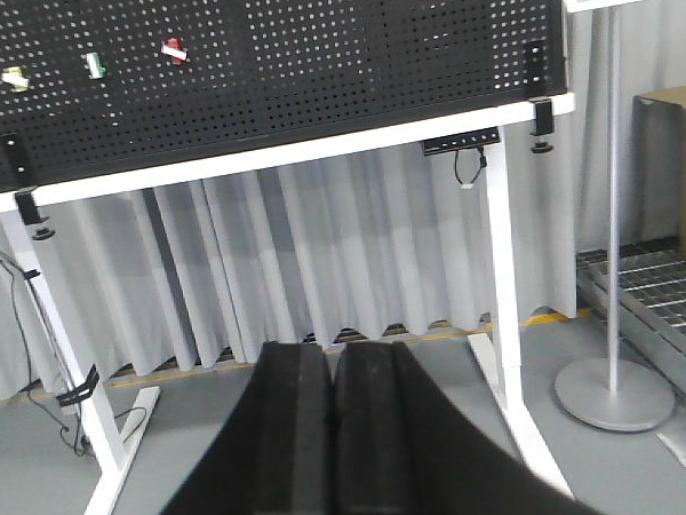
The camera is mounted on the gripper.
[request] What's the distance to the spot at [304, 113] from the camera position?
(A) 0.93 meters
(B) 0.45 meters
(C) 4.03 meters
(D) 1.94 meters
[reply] (A)
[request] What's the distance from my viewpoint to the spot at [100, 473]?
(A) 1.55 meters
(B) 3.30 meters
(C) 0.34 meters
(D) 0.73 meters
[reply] (A)
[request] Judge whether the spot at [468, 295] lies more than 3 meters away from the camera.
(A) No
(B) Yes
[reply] (A)
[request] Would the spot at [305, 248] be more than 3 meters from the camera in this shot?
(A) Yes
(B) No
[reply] (B)
